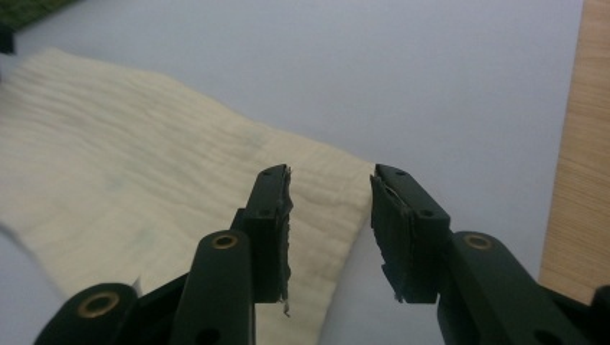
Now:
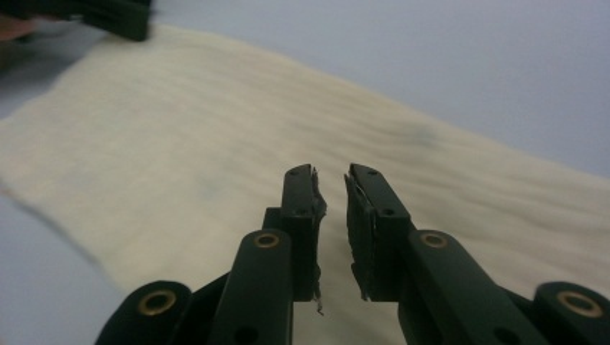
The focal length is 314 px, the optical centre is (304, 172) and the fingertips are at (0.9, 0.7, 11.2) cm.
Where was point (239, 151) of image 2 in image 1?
[136, 154]
